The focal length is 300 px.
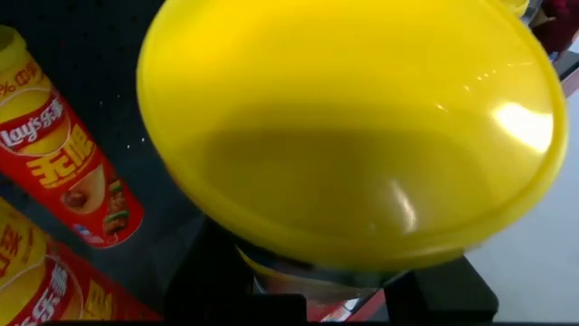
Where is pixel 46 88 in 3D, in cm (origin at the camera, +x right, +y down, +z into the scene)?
(-17.8, -6.0, 21.6)

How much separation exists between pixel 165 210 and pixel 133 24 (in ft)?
0.702

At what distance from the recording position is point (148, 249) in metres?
0.313

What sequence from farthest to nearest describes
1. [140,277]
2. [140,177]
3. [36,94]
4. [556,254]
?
[556,254], [140,177], [140,277], [36,94]

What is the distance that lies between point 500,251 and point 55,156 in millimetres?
1509

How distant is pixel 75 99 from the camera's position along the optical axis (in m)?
0.340

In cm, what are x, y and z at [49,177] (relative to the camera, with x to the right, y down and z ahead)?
(-19.1, 0.7, 23.4)

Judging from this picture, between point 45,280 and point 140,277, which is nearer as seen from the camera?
point 45,280

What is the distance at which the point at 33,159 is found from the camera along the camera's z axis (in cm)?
21.9

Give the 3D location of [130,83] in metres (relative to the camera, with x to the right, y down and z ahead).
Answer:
(-0.196, -0.106, 0.363)

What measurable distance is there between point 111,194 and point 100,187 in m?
0.016

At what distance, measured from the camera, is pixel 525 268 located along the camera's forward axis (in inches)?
46.33

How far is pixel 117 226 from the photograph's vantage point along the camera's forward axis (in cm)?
30.4

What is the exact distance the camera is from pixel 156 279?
291 mm

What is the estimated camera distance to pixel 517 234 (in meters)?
1.278

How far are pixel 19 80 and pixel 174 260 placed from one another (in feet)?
0.647

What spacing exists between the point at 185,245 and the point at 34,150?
6.17 inches

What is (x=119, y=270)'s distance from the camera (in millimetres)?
300

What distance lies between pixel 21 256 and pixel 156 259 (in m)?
0.208

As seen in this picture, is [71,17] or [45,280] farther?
[71,17]

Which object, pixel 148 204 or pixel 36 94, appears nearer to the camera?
pixel 36 94

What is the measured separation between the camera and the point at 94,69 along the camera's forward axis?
0.333m

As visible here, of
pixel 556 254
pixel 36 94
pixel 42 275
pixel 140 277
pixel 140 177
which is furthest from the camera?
pixel 556 254
